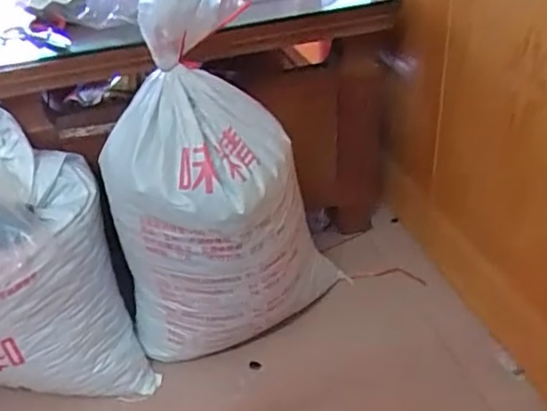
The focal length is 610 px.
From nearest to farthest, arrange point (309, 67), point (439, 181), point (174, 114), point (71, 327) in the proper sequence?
point (174, 114) → point (71, 327) → point (309, 67) → point (439, 181)

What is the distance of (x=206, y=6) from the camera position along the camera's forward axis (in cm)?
83.0

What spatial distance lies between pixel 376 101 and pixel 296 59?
0.188 meters

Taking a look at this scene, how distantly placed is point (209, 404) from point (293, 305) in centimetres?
22.6

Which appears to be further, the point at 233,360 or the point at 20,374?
the point at 233,360

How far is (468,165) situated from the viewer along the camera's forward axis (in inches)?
48.80

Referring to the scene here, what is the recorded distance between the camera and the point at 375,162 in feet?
4.488

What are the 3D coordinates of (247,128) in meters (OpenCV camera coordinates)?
(-0.039, -0.116, 0.925)

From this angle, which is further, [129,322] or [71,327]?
[129,322]

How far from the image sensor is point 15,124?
0.974 m

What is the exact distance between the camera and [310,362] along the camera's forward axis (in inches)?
41.55

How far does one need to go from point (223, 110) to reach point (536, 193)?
0.600 meters

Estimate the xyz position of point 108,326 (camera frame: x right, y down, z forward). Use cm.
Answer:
(-27.8, 20.3, 100.6)

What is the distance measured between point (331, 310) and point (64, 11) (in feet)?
2.333

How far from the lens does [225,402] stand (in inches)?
39.94

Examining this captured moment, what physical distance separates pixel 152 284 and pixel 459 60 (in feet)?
2.147

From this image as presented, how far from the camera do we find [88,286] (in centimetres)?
96.5

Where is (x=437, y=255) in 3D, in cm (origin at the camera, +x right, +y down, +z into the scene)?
(35.9, 11.2, 138.1)

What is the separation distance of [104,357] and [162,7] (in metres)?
0.564

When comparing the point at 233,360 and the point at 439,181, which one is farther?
the point at 439,181

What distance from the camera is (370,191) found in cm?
140.7

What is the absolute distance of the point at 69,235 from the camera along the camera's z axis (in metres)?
0.947

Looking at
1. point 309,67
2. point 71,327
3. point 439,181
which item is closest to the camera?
point 71,327
